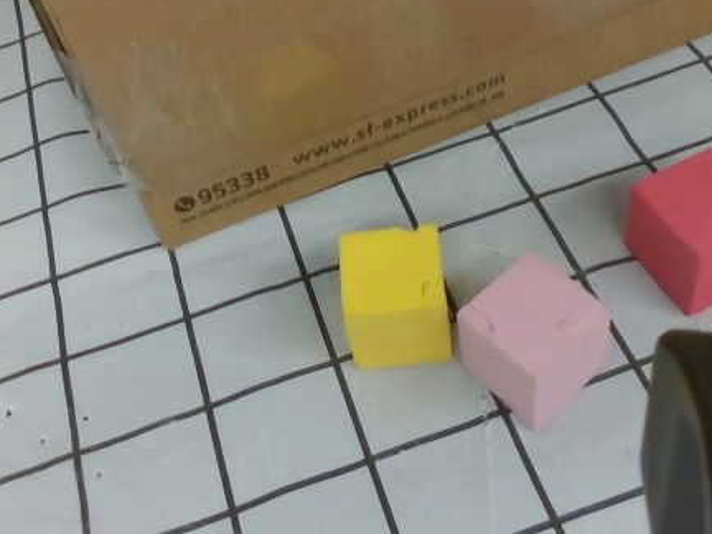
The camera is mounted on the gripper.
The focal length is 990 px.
How wide is the yellow cube at (394, 302), so I know how far to open the claw? (in mm) 35
